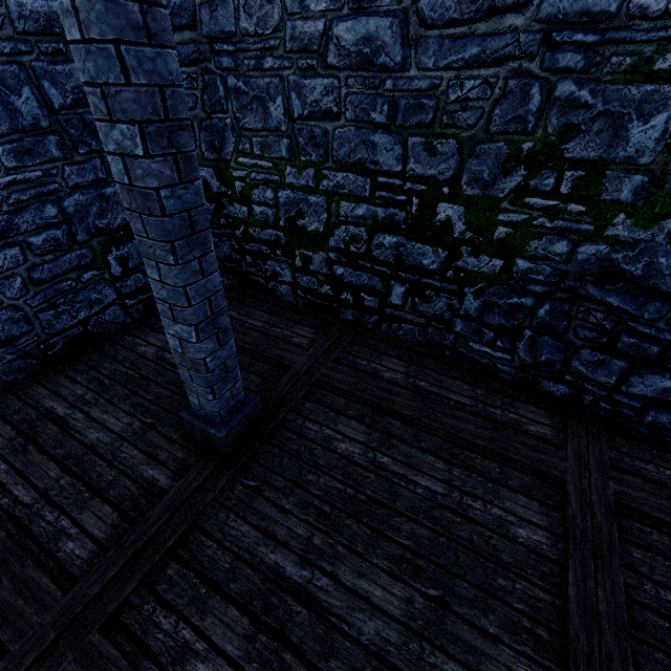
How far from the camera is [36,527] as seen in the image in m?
2.64

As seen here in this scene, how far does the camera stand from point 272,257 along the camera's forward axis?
5.15 m

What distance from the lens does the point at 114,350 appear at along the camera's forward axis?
440cm

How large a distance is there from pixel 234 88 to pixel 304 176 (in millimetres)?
1304

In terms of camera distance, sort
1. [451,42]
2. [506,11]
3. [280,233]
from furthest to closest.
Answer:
[280,233]
[451,42]
[506,11]

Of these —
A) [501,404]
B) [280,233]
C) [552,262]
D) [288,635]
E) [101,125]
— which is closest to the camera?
[101,125]

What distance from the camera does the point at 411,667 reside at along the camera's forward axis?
2.05m

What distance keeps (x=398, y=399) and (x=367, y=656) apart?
217 cm

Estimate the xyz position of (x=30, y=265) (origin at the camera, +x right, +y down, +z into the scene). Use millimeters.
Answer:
(-3360, -769, 3701)

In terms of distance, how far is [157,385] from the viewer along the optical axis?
391 cm

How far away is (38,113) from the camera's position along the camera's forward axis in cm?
338

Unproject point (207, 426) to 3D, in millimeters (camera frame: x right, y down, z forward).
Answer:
(-1149, 811, 3002)

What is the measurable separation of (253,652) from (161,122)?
3.13 metres

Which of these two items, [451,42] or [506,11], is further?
[451,42]

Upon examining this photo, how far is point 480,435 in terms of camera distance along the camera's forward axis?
11.2 ft

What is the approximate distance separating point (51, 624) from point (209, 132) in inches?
203

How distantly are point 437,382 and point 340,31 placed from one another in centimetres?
377

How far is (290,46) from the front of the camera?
3.50 meters

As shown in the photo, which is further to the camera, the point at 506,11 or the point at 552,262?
the point at 552,262

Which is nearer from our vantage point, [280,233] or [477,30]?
[477,30]

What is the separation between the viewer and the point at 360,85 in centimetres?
337

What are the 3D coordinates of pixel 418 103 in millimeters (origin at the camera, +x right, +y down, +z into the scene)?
(797, -2220, 3207)

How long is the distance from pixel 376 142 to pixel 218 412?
316 centimetres
